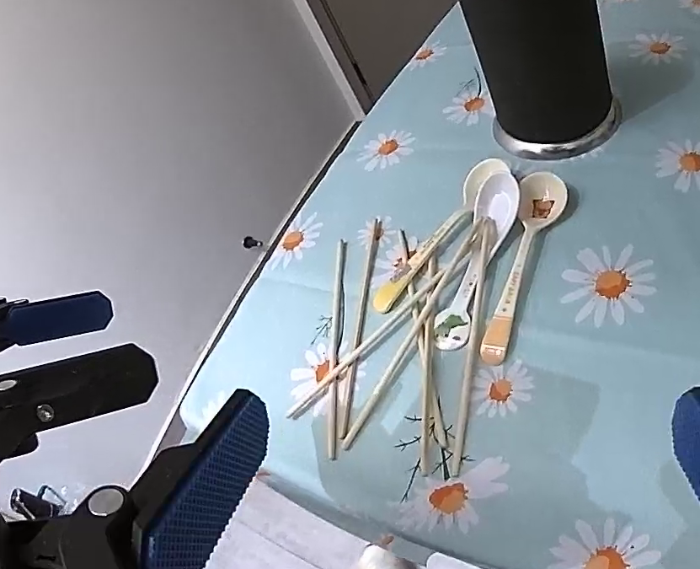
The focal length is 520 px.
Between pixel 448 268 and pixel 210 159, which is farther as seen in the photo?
pixel 210 159

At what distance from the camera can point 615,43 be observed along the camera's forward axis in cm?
46.2

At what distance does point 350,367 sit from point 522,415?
0.130 meters

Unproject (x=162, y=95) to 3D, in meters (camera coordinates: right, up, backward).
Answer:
(-0.608, 0.561, -1.463)

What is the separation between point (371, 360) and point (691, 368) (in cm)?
21.6

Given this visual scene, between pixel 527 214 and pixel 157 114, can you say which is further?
pixel 157 114

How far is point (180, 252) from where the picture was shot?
1.642 meters

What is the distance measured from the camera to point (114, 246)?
1450 mm

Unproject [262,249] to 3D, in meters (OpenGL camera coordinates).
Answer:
(-0.330, 0.128, -1.919)

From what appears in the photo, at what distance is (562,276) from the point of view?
0.335 m

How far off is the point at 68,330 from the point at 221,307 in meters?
1.619

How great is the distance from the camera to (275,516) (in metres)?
1.333

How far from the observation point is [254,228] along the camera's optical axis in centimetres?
187.9

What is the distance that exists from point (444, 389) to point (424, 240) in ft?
0.444

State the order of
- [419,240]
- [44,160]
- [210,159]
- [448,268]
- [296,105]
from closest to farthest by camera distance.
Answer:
[448,268]
[419,240]
[44,160]
[210,159]
[296,105]

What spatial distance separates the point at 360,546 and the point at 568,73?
3.844 feet

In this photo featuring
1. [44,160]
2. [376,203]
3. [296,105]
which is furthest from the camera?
[296,105]

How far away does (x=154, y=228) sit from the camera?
1551 millimetres

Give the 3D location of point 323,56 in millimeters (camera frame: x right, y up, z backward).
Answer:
(-134, 891, -1914)

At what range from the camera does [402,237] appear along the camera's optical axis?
0.425 metres

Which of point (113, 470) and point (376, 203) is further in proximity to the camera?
point (113, 470)

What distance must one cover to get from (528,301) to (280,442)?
8.02 inches

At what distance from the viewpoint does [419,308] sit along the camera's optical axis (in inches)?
14.83
